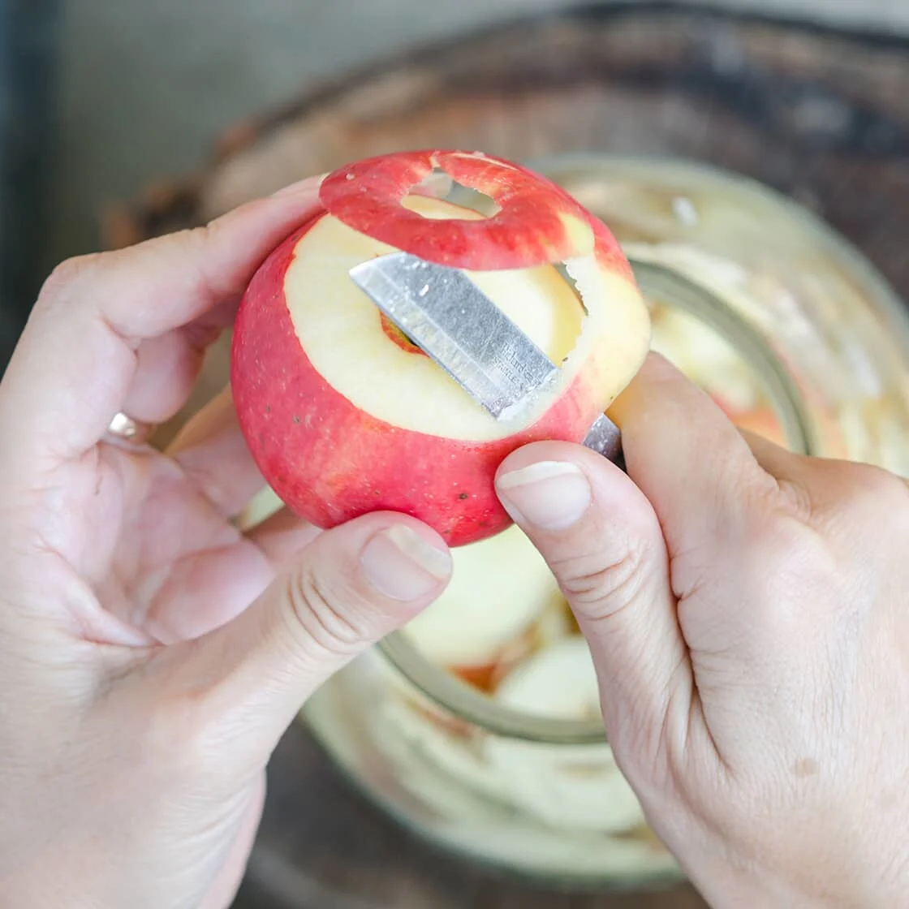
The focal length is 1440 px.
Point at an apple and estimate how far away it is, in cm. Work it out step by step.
Pixel: (394, 394)
Opposite edges: (256, 456), (602, 224)
Size in pixels = √((602 − 256)² + (456 − 224)²) = 417 px
Physical size ≈ 7.5 cm
Distance = focal length × physical size ÷ size in pixels = 1440 × 7.5 ÷ 417 = 25.9 cm
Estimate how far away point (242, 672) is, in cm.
26.5
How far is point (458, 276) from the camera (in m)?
0.25
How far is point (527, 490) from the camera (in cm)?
24.8
